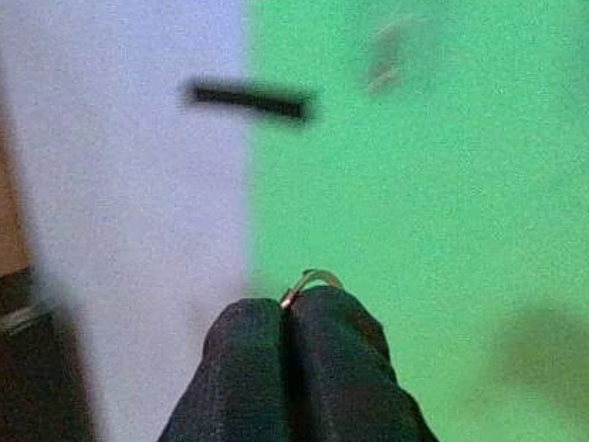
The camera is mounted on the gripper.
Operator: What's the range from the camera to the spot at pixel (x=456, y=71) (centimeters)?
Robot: 21.8
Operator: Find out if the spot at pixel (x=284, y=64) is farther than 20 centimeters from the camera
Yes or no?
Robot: yes
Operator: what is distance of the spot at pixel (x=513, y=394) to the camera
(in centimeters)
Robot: 23.6
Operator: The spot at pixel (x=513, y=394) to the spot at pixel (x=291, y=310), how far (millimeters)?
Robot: 178
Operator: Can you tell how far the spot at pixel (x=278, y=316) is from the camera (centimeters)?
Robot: 8.8
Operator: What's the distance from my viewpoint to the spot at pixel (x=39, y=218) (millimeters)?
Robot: 601
